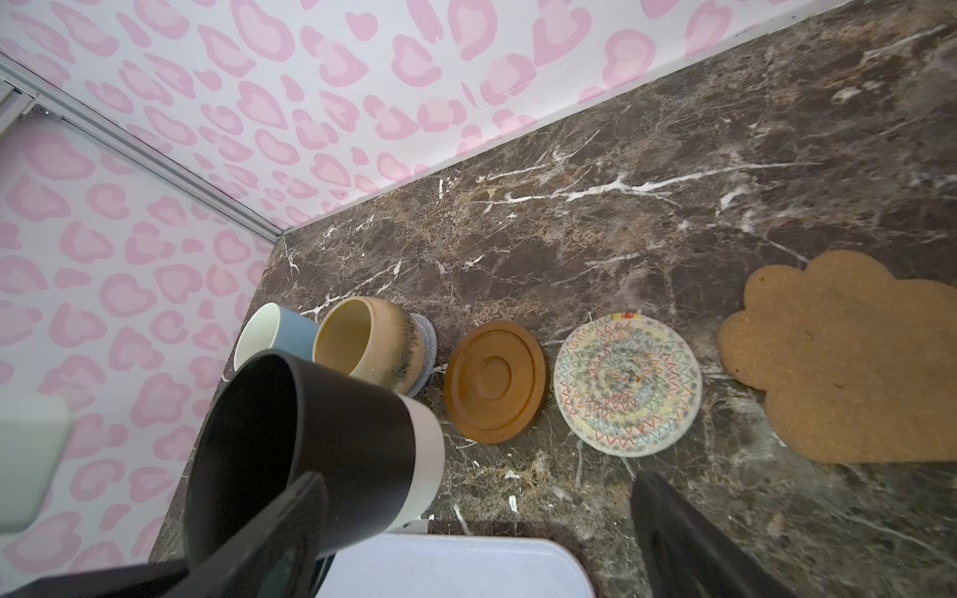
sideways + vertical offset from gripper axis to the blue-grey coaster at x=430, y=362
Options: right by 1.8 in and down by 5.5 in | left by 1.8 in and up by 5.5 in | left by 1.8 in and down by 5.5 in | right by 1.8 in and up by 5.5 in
left by 1.8 in and down by 5.5 in
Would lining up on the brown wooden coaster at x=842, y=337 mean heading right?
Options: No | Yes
Yes
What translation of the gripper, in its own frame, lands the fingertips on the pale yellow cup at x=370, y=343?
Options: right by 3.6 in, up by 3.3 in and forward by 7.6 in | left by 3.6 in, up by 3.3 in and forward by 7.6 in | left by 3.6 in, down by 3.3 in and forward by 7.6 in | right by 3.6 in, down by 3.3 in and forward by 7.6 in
left by 3.6 in, down by 3.3 in and forward by 7.6 in
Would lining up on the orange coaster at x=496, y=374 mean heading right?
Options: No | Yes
Yes
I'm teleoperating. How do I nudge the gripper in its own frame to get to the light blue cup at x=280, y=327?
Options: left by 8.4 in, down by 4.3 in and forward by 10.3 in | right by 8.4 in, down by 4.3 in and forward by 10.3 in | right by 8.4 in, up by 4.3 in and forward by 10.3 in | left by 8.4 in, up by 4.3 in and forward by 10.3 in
left by 8.4 in, down by 4.3 in and forward by 10.3 in
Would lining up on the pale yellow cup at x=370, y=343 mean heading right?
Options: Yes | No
No
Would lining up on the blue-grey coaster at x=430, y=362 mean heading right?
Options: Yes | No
No
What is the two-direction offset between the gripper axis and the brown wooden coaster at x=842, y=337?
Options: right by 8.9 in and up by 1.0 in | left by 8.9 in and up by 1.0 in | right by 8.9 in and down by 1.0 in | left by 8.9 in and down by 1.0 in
right by 8.9 in and down by 1.0 in
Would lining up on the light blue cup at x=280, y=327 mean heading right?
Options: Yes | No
No
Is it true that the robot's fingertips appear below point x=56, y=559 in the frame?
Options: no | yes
no
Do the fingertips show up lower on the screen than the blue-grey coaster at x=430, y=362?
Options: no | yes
yes
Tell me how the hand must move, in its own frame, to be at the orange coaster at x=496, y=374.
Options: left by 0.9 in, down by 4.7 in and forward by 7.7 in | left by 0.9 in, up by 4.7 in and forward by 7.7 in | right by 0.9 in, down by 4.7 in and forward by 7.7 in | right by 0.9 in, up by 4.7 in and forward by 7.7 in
right by 0.9 in, down by 4.7 in and forward by 7.7 in
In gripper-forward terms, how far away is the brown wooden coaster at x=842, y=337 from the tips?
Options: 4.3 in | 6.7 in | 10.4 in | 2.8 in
4.3 in
